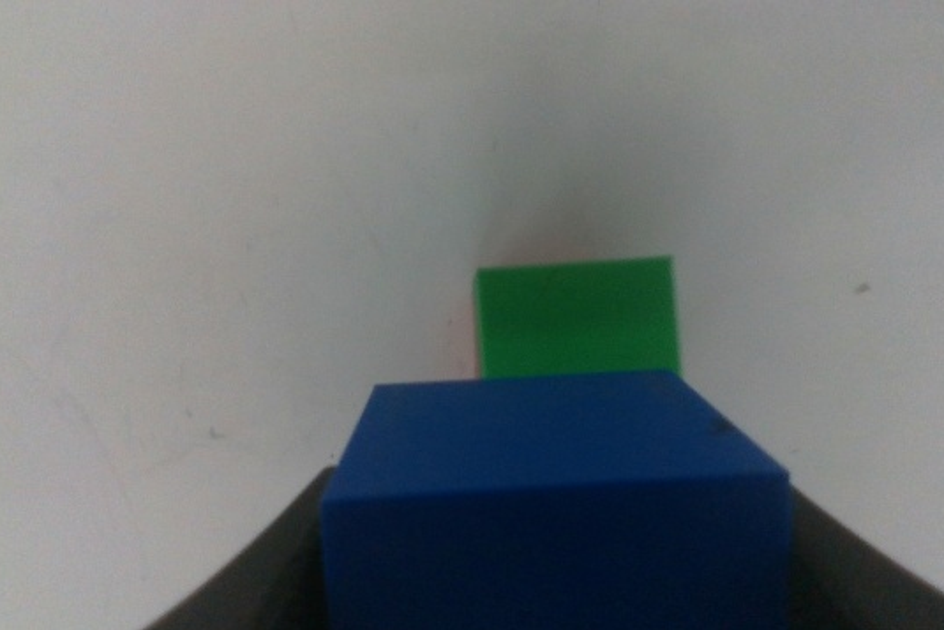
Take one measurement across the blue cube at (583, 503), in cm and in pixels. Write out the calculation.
True span ≈ 5.8 cm
Opposite edges: (322, 503), (789, 503)
Apparent span = 789 - 322 = 467 px
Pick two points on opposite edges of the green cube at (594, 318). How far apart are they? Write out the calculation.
True span ≈ 4.9 cm
Opposite edges: (478, 326), (674, 314)
Apparent span = √((674 - 478)² + (326 - 314)²) = 196 px
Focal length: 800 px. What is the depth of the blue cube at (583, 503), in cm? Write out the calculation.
Distance = focal length · true span / apparent span = 800 · 5.8 / 467 = 9.9 cm
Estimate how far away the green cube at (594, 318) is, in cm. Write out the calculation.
Distance = focal length · true span / apparent span = 800 · 4.9 / 196 = 20.0 cm
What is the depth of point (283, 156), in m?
0.29
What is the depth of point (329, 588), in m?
0.10
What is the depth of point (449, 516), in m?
0.10
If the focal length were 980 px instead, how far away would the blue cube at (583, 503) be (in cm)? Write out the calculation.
Distance = focal length · true span / apparent span = 980 · 5.8 / 467 = 12.2 cm
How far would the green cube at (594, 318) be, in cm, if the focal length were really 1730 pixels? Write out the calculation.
Distance = focal length · true span / apparent span = 1730 · 4.9 / 196 = 43.2 cm
